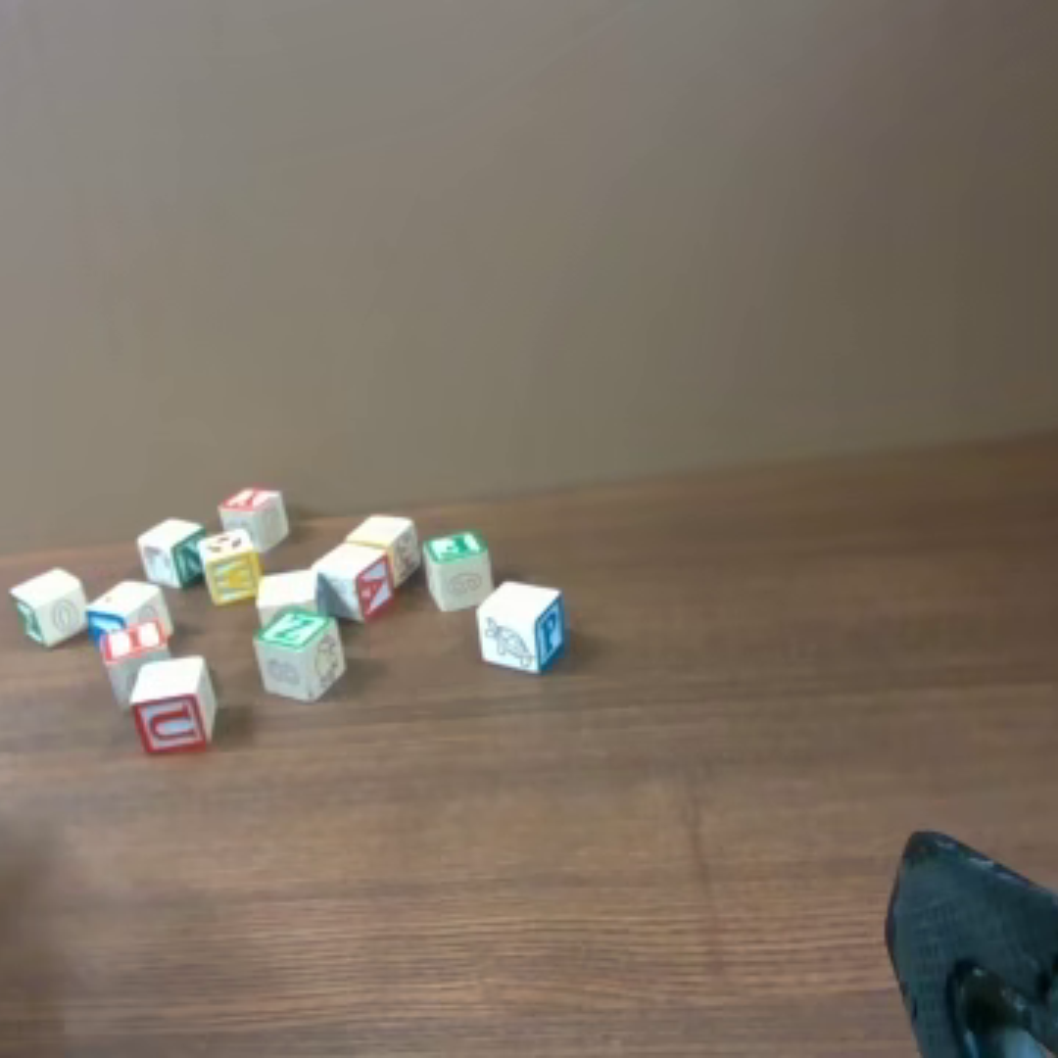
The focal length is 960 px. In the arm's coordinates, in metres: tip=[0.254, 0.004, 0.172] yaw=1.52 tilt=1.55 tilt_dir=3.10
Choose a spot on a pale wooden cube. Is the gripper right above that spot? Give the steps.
Pale wooden cube: pixel (301, 642)
Spot straight below the gripper: below the image
Error right in the image ≈ -0.085 m
Error up in the image ≈ 0.309 m
Image right, in the arm's axes = (cos(yaw), sin(yaw)) = (cos(1.52), sin(1.52)) = (0.051, 0.999)
Image up, in the arm's axes = (-sin(yaw), cos(yaw)) = (-0.999, 0.051)
Move = error right · image right + error up · image up = -0.085 · (0.051, 0.999) + 0.309 · (-0.999, 0.051) = (-0.313, -0.069) m
New position = tip + move = (0.254, 0.004) + (-0.313, -0.069) = (-0.059, -0.065) m
Distance to move = √((-0.313)² + (-0.069)²) = 0.321 m
Lined up (within 0.02 m)? 0.321 ≥ 0.02, so no
